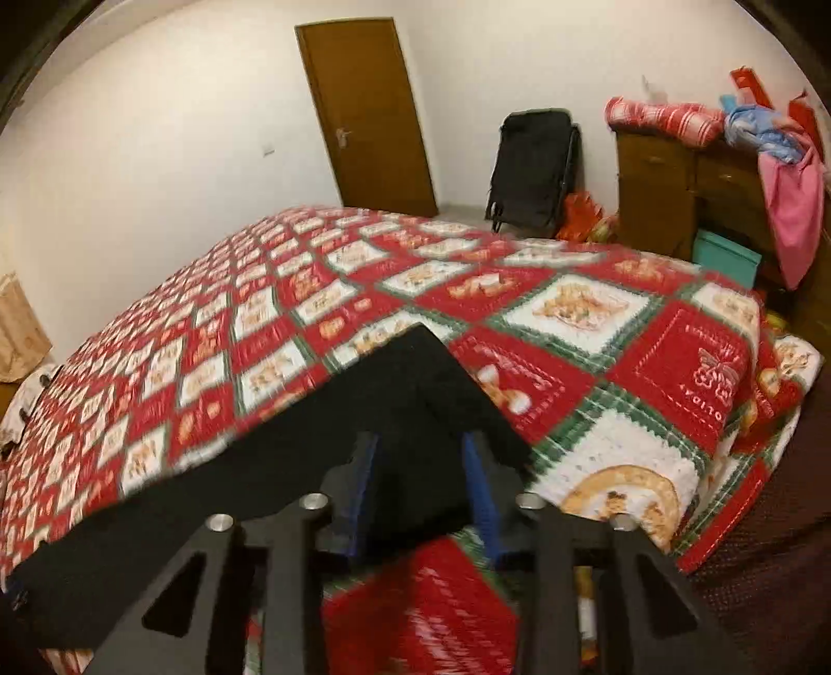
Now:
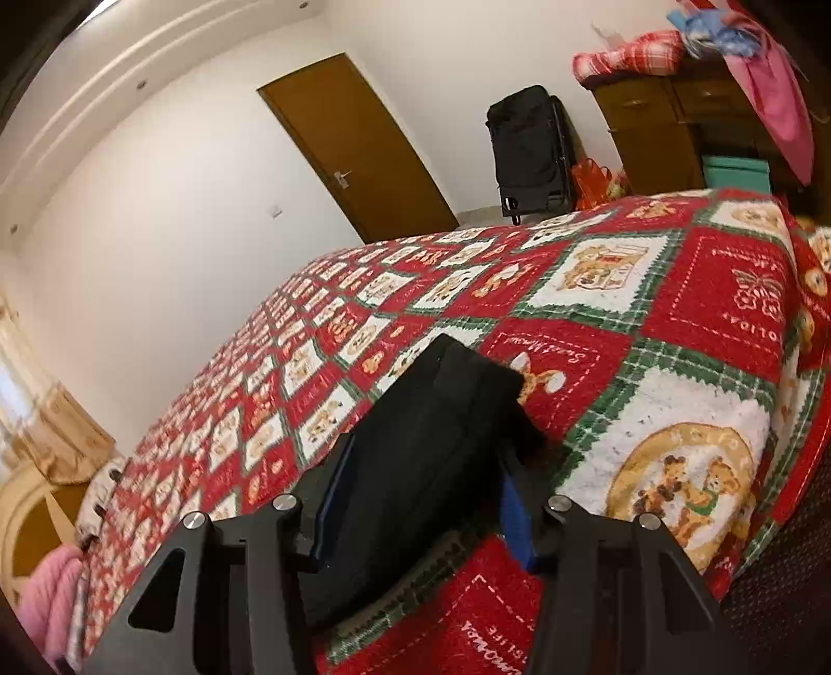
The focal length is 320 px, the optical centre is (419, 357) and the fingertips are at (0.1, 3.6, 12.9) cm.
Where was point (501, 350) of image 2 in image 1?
[470, 355]
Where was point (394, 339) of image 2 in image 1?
[358, 310]
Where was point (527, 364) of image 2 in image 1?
[495, 377]
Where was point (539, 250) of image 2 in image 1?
[522, 268]
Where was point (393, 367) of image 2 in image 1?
[354, 339]
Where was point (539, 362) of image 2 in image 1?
[506, 379]
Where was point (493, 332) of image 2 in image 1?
[464, 334]
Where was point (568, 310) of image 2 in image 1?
[542, 337]
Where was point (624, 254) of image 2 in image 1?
[605, 301]
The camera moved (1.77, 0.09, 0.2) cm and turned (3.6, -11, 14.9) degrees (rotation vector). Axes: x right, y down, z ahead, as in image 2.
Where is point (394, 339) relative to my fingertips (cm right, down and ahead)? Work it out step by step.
Same point in image 1: (358, 310)
Lens distortion: too large to triangulate
Depth ≈ 32.8 cm
Right of the camera = (x - centre x) * depth / focal length = (394 - 419) * 32.8 / 320 = -2.6 cm
Down from the camera = (y - centre y) * depth / focal length = (339 - 357) * 32.8 / 320 = -1.8 cm
Offset = (right, down, depth) - fingertips = (-2.6, -1.8, 32.8) - (0.1, 3.6, 12.9) = (-2.7, -5.4, 19.9) cm
Would the fingertips close on that exact spot? no
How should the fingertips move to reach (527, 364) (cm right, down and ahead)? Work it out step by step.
Same point in image 1: (495, 377)
Lens distortion: too large to triangulate
Depth ≈ 14.6 cm
Right of the camera ≈ 5.2 cm
Down from the camera ≈ 0.3 cm
Offset = (right, down, depth) - fingertips = (5.2, 0.3, 14.6) - (0.1, 3.6, 12.9) = (5.1, -3.3, 1.7) cm
Would the fingertips close on that exact spot? no
